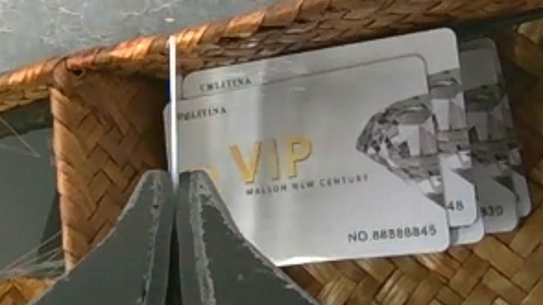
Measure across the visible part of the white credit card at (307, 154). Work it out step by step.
True span: about 5.3 cm
Opposite edges: (297, 78), (323, 259)
Span in pixels = sqrt((323 - 297)^2 + (259 - 78)^2) = 183 px
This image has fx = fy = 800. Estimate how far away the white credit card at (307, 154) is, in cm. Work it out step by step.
Distance from the camera = focal length * true span / span in pixels = 800 * 5.3 / 183 = 23.2 cm
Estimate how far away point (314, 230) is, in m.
0.229
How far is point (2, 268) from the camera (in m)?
0.269
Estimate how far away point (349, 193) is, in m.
0.226
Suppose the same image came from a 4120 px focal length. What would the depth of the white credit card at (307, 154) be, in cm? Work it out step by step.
Distance from the camera = focal length * true span / span in pixels = 4120 * 5.3 / 183 = 119.3 cm
